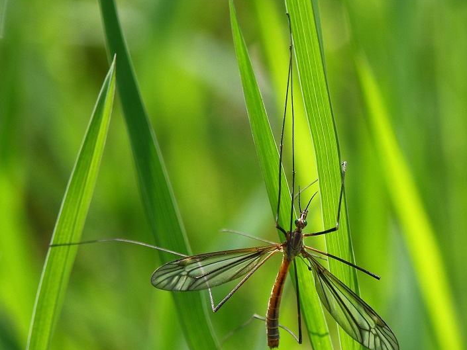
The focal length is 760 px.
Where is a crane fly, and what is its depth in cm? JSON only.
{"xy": [289, 249], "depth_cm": 10.3}
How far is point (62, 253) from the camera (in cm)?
9.0
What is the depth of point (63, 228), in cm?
8.9
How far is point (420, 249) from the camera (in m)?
0.115
